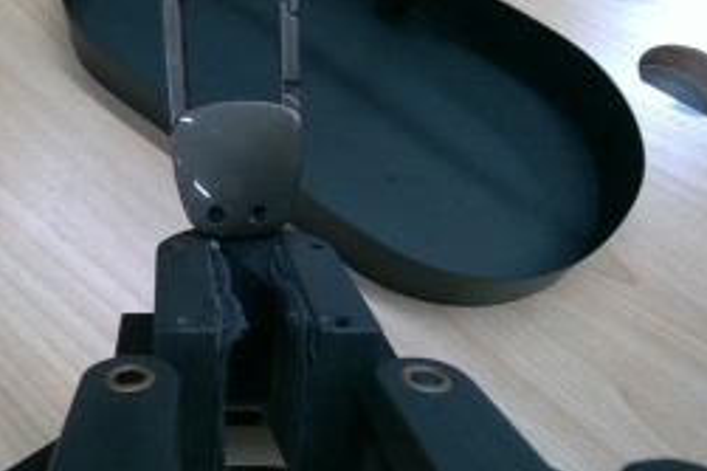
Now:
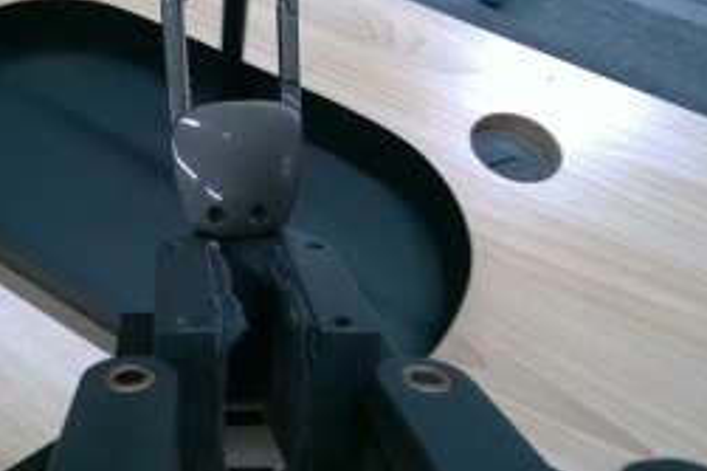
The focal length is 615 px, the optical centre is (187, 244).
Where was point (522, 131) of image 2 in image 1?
[694, 67]
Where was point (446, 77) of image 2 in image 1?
[618, 4]
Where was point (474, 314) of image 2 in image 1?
[628, 234]
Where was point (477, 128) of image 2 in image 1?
[644, 59]
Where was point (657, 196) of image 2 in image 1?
out of view
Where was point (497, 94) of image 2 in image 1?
[672, 26]
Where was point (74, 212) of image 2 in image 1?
[226, 87]
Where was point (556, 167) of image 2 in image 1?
out of view
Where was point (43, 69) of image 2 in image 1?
out of view
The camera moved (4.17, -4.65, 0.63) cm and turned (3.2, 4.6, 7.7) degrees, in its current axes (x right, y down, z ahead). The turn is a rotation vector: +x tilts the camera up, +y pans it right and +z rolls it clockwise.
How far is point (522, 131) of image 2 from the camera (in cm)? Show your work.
In image 1: (694, 67)
Lens distortion: small
With the camera's turn undone = (694, 67) rotated by (-3.2, -4.6, -7.7) degrees = (586, 55)
Shift in y = 55 - 131 = -76 px
Pixels from centre = 55 - 244 = -189 px
Depth = (focal length × move down - pixels from centre × move ahead) / shift = (615 × (-4.65) - (-189) × 0.63) / (-76) = (-2859.75 - (-119.07)) / (-76) = -2740.68 / (-76) = 36.1 cm
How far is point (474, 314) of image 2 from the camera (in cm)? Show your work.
In image 1: (628, 234)
Lens distortion: small
With the camera's turn undone = (628, 234) rotated by (-3.2, -4.6, -7.7) degrees = (554, 215)
Shift in y = 215 - 314 = -99 px
Pixels from centre = 215 - 244 = -29 px
Depth = (focal length × move down - pixels from centre × move ahead) / shift = (615 × (-4.65) - (-29) × 0.63) / (-99) = (-2859.75 - (-18.27)) / (-99) = -2841.48 / (-99) = 28.7 cm
